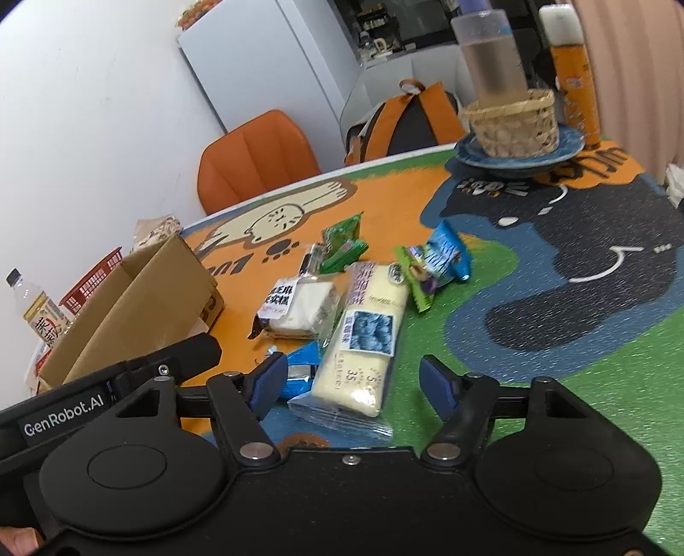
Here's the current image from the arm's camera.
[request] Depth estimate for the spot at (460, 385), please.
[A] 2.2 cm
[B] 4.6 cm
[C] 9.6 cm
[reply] C
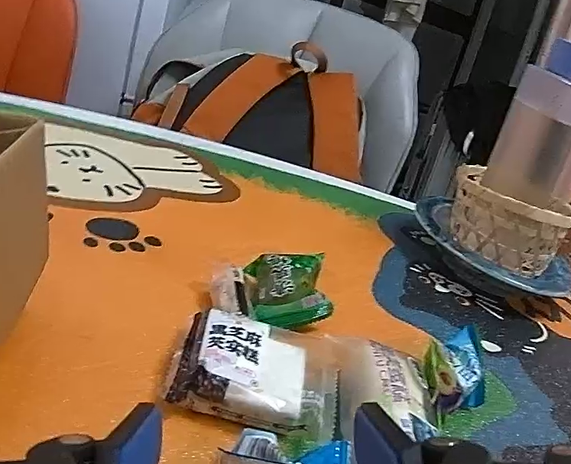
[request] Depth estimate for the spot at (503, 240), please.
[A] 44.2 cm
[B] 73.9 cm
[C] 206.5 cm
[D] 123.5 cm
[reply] A
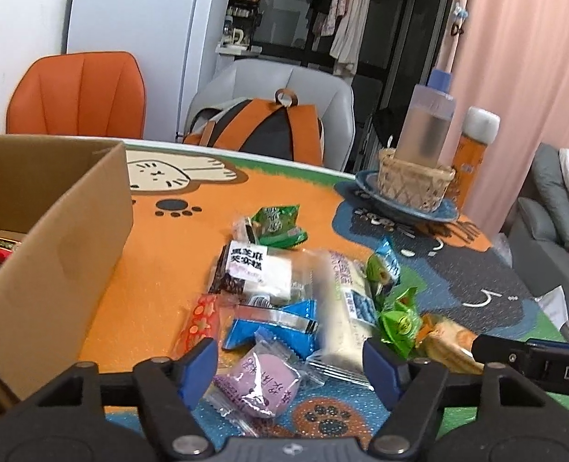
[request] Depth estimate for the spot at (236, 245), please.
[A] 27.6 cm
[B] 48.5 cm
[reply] A
